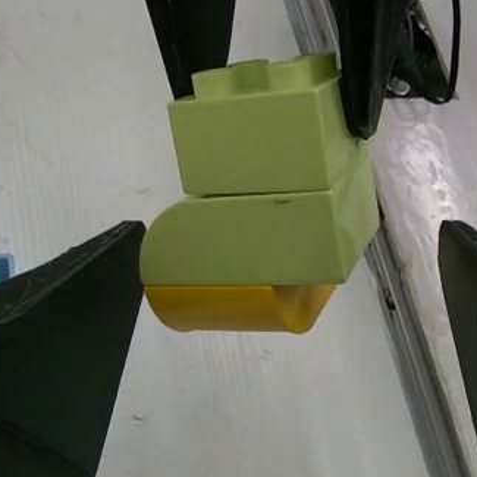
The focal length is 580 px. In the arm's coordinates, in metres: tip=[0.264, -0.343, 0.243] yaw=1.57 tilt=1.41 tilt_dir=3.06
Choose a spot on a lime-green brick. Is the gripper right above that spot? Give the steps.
Lime-green brick: pixel (259, 128)
Spot straight below the gripper: (288, 232)
Gap right in the image ≈ -0.024 m
Gap up in the image ≈ 0.001 m
Image right, in the arm's axes = (cos(yaw), sin(yaw)) = (cos(1.57), sin(1.57)) = (0.001, 1.000)
Image up, in the arm's axes = (-sin(yaw), cos(yaw)) = (-1.000, 0.001)
Move = gap right · image right + gap up · image up = -0.024 · (0.001, 1.000) + 0.001 · (-1.000, 0.001) = (-0.001, -0.024) m
Goal = tip + move = (0.264, -0.343) + (-0.001, -0.024) = (0.263, -0.367) m
Distance to move = √((-0.001)² + (-0.024)²) = 0.024 m
Lined up (within 0.02 m)? 0.024 ≥ 0.02, so no
